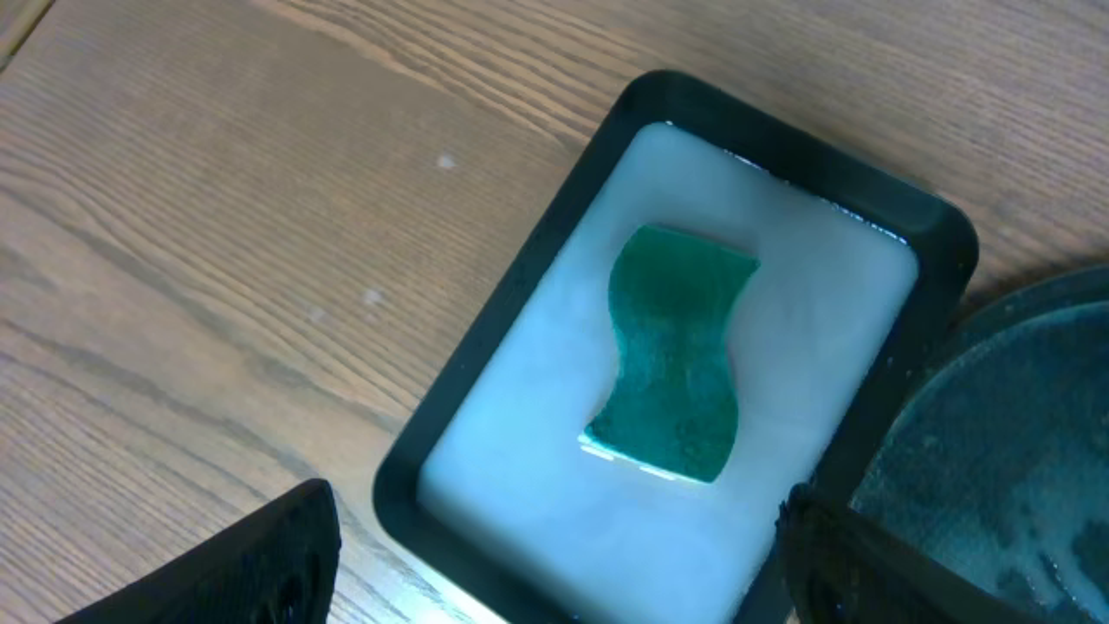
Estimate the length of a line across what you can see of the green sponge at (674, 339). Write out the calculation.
Physical span ≈ 11.1 cm
Edge pixels: (655, 466), (691, 237)
Span in the image = √((691 - 655)² + (466 - 237)²) = 232 px
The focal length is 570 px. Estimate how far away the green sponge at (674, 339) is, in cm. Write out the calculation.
Distance = focal length × physical span / span in the image = 570 × 11.1 / 232 = 27.3 cm
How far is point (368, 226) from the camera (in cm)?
33.2
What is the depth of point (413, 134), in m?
0.341
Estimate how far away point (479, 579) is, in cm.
26.8
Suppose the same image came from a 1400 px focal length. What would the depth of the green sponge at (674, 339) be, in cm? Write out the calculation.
Distance = focal length × physical span / span in the image = 1400 × 11.1 / 232 = 67.0 cm
